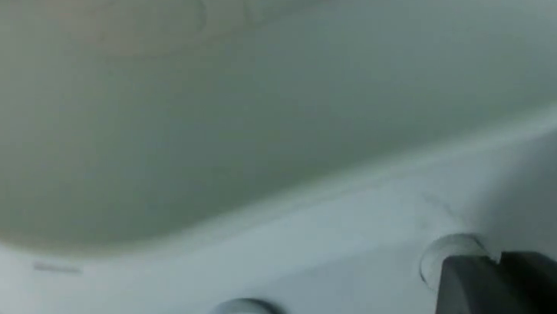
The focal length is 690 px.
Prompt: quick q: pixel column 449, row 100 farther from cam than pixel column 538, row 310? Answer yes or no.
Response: no

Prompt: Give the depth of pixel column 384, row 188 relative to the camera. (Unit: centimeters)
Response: 12.5cm

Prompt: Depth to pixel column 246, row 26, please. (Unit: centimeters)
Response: 10.9cm

